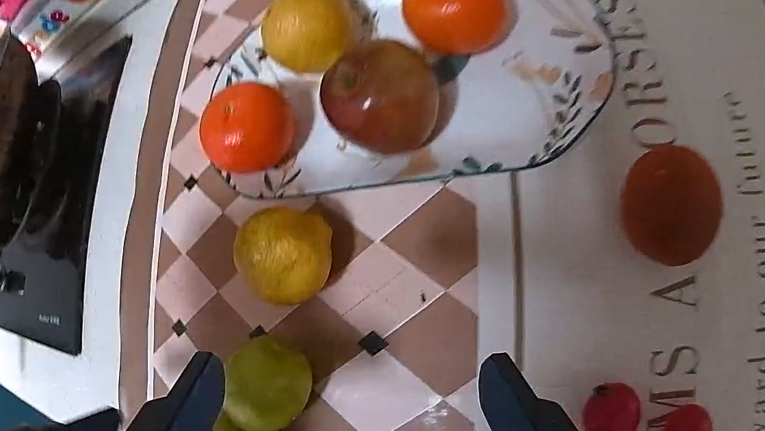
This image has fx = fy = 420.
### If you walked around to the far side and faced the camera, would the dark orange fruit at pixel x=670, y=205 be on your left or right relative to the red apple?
left

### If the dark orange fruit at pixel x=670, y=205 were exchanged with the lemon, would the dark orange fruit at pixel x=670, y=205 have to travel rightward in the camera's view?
no

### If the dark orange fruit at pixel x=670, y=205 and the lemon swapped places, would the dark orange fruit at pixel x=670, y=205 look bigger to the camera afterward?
no

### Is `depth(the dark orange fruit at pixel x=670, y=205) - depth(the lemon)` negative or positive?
negative

